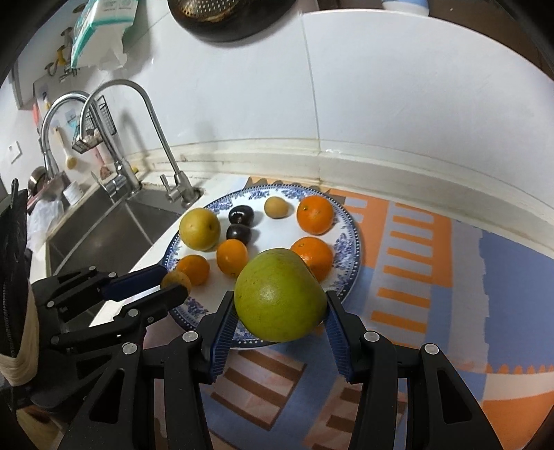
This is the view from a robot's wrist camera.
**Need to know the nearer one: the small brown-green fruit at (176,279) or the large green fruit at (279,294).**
The large green fruit is nearer.

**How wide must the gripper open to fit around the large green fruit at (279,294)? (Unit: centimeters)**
Somewhere near 4.4 centimeters.

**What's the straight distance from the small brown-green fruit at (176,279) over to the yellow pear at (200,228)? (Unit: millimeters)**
It's about 74 millimeters.

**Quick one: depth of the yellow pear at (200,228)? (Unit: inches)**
Estimated at 8.4 inches.

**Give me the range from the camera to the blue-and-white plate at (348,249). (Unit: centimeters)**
Estimated at 19.7 centimeters.

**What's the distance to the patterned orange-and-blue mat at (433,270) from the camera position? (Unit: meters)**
Roughly 0.172 meters from the viewpoint.

